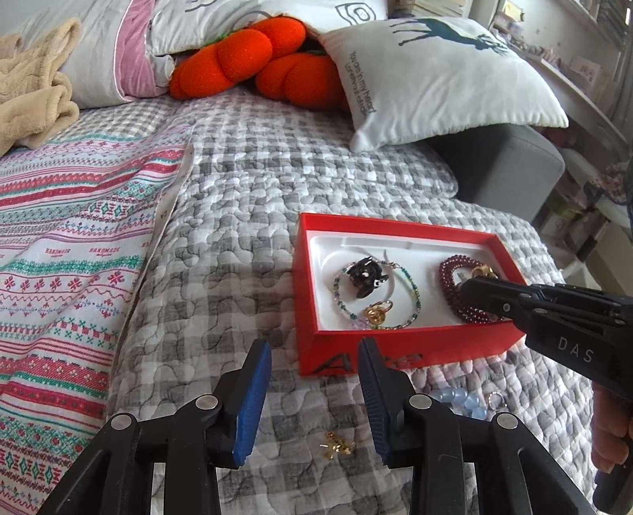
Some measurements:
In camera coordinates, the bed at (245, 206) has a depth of 27.9 centimeters.
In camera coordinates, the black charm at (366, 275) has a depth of 18.3 centimeters.
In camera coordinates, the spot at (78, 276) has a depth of 22.9 centimeters.
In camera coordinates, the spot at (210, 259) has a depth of 23.0 centimeters.
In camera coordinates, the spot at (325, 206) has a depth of 30.3 centimeters.
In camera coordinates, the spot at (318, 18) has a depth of 53.0 centimeters.
